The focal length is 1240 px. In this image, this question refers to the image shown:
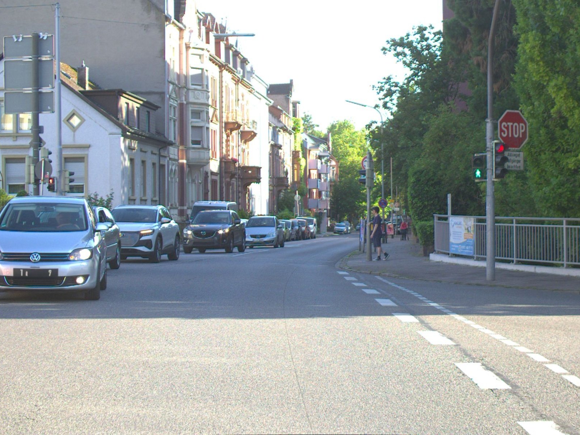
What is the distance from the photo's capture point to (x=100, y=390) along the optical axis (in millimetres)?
9670

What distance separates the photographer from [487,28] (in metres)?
48.4

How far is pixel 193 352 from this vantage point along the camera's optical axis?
12.1 m

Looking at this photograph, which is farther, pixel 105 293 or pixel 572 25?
pixel 572 25

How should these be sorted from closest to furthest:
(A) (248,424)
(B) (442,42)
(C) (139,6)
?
(A) (248,424) → (B) (442,42) → (C) (139,6)

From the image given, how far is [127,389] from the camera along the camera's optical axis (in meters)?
9.72

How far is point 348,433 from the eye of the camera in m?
7.98

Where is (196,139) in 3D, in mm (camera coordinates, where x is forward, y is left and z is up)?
(79654, 5975, 4972)

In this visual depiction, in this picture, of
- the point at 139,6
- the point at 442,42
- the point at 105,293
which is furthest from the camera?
the point at 139,6

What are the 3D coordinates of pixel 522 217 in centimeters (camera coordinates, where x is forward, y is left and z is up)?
(3058, -575, 0)

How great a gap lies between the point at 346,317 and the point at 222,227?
100ft

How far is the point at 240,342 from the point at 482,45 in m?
39.0

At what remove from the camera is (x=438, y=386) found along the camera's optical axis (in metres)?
9.99

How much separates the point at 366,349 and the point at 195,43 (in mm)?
68131

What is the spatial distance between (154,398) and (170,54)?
66.3m

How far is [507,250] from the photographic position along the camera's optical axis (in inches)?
1345

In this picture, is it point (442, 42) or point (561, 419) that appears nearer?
point (561, 419)

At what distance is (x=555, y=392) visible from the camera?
31.6 ft

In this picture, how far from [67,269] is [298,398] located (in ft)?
29.8

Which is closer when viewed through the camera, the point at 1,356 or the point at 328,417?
the point at 328,417

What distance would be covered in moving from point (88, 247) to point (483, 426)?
10.6m

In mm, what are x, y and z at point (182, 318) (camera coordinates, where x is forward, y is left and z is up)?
(15601, 1344, -1259)

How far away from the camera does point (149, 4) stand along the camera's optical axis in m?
74.5
